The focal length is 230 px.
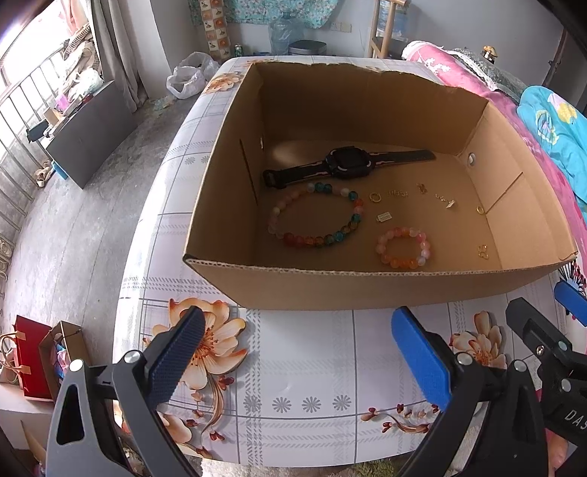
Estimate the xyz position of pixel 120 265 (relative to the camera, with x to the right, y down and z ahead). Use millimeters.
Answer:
(-676, 100, 713)

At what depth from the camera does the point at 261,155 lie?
24.8 cm

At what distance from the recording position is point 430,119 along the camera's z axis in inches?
8.96

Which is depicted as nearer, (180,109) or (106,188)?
(106,188)

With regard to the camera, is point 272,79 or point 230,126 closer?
point 230,126

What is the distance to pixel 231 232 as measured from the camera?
0.147m

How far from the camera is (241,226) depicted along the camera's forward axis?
168mm

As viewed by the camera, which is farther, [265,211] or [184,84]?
[184,84]

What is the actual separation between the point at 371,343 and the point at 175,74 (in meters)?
1.701

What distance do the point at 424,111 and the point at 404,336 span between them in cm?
26.4

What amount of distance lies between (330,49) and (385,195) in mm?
1957

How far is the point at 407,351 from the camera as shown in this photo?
8.5 cm

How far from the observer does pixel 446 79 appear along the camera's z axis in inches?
16.42

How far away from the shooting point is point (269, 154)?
0.268m

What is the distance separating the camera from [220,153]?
12.6cm

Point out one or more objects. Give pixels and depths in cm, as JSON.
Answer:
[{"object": "watch", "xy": [346, 164], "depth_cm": 24.0}, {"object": "cardboard box", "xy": [333, 286], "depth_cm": 10.4}]

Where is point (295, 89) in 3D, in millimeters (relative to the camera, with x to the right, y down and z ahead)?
(1, -163, 214)

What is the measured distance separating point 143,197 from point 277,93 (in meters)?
0.901
